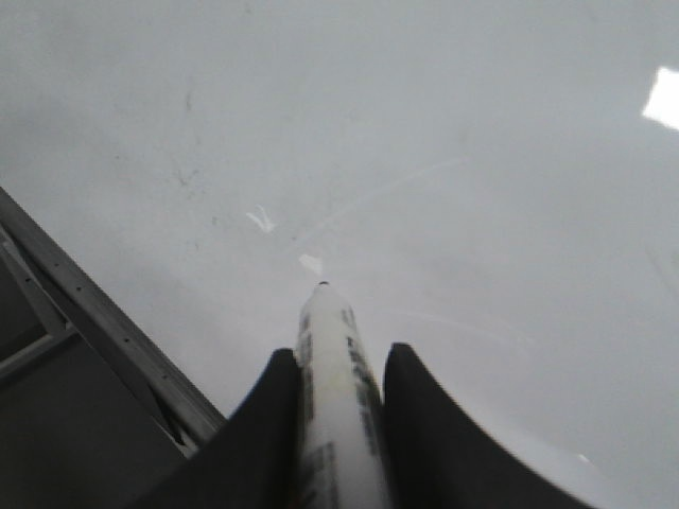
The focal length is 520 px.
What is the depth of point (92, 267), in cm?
37.7
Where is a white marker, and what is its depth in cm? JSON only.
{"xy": [334, 402], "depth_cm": 9.1}
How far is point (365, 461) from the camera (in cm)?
7.8
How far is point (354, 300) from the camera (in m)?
0.280
